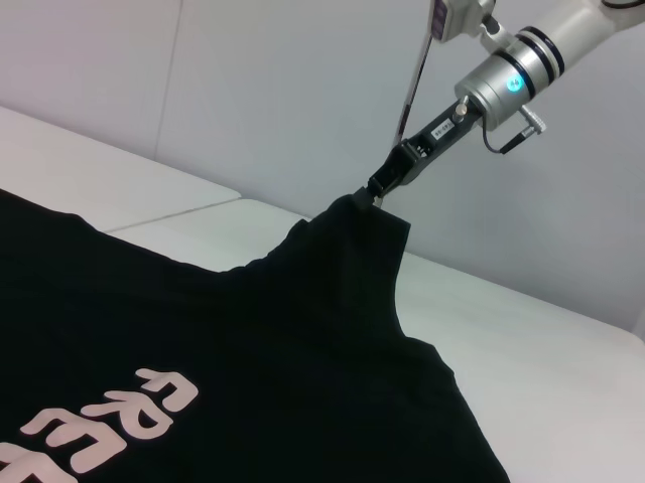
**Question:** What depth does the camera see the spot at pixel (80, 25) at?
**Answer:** Its depth is about 996 mm.

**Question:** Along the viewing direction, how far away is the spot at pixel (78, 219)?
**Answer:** I'd estimate 643 mm.

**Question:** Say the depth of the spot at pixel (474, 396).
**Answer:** About 512 mm.

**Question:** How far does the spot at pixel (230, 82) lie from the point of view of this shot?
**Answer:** Approximately 935 mm.

